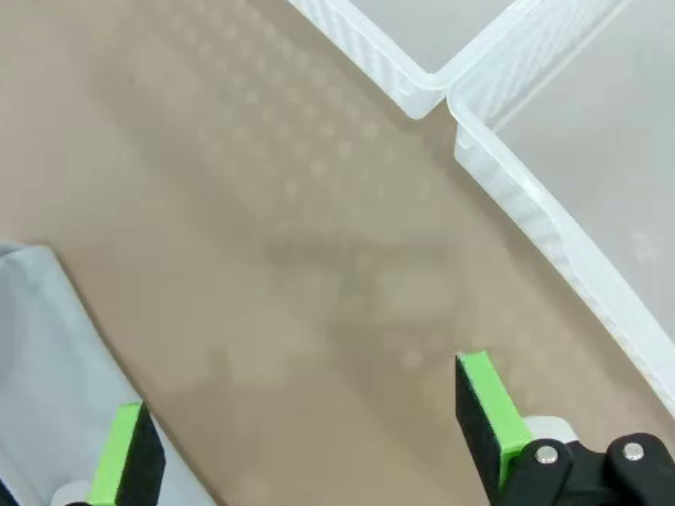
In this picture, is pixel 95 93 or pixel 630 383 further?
pixel 95 93

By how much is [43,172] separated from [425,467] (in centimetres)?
23.8

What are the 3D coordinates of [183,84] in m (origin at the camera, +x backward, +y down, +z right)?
(-0.257, -0.083, -0.075)

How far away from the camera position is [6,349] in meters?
0.21

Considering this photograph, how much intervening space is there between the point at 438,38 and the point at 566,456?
207mm

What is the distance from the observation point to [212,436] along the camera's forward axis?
24.3 centimetres

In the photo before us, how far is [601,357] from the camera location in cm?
23.7

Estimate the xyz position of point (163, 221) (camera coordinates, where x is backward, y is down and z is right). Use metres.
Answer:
(-0.251, -0.014, -0.081)

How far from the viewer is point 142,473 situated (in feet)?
0.40

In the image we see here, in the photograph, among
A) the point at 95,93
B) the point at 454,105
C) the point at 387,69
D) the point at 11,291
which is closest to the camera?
the point at 454,105

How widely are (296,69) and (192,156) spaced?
65 millimetres

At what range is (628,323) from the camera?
169mm

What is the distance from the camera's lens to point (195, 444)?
0.24m

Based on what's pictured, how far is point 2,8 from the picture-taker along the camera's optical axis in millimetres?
266

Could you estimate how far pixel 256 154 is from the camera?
0.25 meters

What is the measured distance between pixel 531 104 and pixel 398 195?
78mm

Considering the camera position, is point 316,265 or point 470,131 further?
point 316,265
